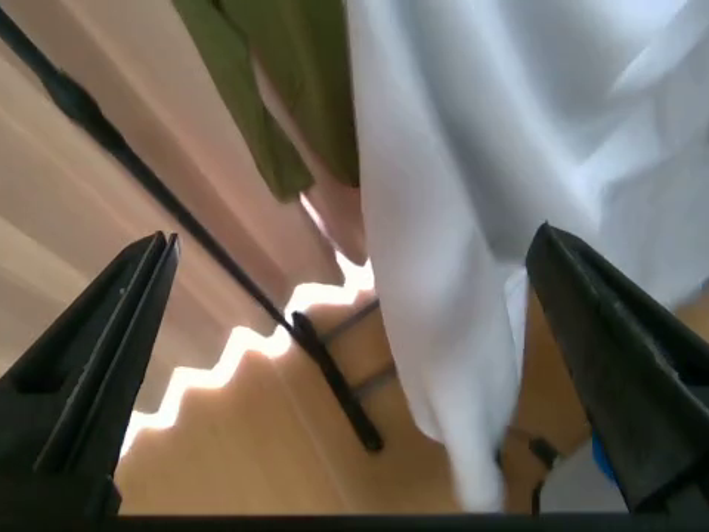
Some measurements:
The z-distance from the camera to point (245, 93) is sixty-eight centimetres.
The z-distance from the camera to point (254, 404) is one hundred nineteen centimetres.
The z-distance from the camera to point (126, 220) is eighty-three centimetres.
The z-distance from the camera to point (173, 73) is sixty-eight centimetres.
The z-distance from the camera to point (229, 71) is sixty-four centimetres.
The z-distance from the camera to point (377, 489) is one hundred one centimetres.
